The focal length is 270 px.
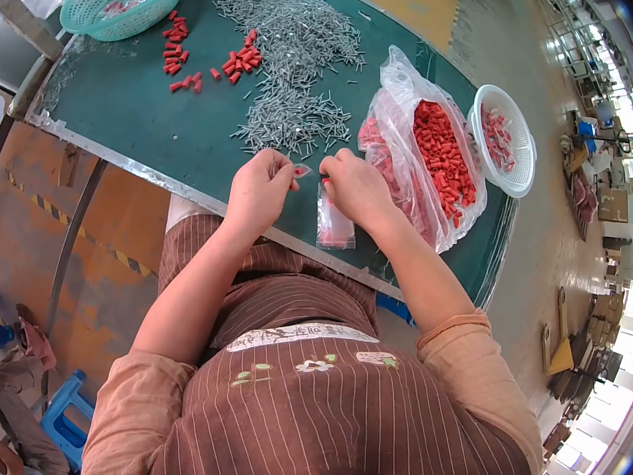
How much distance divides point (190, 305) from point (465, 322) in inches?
13.25

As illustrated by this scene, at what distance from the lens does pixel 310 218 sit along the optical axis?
0.436 metres

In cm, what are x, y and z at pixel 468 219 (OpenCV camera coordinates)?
(30.6, -3.6, 46.6)

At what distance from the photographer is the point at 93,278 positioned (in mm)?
918

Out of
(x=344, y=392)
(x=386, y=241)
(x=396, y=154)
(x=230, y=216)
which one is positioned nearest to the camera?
(x=344, y=392)

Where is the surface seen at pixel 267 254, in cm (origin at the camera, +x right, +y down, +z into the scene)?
(-7.5, 2.7, 40.5)

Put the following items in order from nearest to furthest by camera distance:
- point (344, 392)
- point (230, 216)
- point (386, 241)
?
point (344, 392), point (230, 216), point (386, 241)

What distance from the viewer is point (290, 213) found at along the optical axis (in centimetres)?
42.2

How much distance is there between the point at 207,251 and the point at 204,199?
0.146 meters

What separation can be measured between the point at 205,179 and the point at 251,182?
0.142 meters

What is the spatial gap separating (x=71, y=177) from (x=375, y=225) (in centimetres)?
117.6

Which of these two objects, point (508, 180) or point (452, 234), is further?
point (508, 180)

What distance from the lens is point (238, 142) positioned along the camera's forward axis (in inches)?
15.35

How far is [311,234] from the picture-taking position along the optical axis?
0.437 metres

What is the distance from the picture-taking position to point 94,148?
317 mm

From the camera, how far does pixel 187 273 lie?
10.56 inches

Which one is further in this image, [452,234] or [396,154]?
[452,234]

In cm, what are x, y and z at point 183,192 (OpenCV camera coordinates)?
(-20.6, -7.2, 37.2)

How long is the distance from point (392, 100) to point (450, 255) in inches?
14.46

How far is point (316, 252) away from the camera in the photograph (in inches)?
17.20

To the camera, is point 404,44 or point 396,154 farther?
point 404,44

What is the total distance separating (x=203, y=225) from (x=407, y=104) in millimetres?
384

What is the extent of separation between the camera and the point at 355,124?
44.4 centimetres
